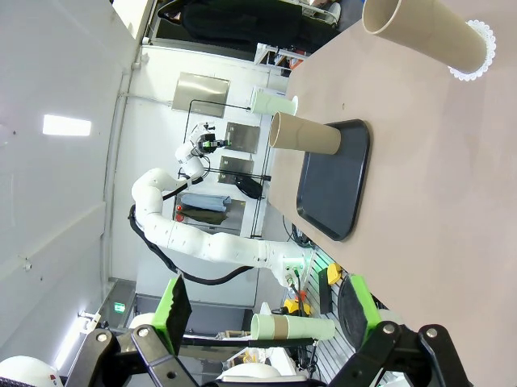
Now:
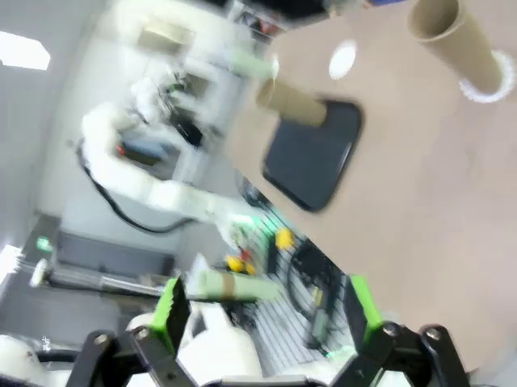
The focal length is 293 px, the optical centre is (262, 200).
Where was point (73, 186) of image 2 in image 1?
[143, 250]
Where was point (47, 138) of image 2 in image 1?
[110, 207]
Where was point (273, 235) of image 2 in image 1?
[325, 272]
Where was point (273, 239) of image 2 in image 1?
[325, 277]
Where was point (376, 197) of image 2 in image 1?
[393, 212]
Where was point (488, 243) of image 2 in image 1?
[507, 234]
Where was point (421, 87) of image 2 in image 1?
[414, 85]
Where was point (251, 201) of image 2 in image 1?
[302, 242]
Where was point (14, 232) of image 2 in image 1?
[88, 299]
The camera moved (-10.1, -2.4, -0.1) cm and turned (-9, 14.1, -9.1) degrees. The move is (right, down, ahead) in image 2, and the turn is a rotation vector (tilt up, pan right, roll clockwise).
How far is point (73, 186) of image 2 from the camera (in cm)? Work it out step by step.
In image 1: (143, 250)
Lens distortion: too large to triangulate
Depth by eye: about 379.0 cm
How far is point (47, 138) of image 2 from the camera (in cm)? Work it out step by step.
In image 1: (110, 207)
Lens distortion: too large to triangulate
Depth by eye: about 335.1 cm
